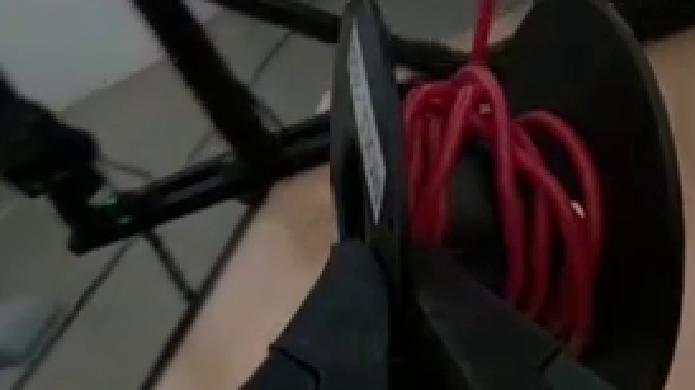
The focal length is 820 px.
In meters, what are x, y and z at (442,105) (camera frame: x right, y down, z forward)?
(0.015, -0.014, 0.130)

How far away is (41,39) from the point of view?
538.9 centimetres

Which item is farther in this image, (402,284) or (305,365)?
(402,284)

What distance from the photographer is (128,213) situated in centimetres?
89.4

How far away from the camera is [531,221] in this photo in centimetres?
13.0

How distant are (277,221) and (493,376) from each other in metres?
0.642

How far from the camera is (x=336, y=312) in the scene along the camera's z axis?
0.081 meters

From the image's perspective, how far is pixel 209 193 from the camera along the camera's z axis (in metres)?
0.823

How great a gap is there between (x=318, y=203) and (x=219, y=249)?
125 mm

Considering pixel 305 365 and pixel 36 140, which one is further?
pixel 36 140

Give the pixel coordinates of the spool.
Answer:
[612,186]

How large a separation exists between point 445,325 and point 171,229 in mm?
838

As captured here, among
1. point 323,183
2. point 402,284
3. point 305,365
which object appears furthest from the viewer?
point 323,183

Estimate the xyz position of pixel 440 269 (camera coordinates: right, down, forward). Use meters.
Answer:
(0.010, 0.008, 0.093)

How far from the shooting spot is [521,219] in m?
0.127

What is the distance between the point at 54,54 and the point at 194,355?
17.442 feet

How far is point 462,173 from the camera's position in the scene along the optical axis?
128 millimetres

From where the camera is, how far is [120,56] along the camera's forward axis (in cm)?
553.4
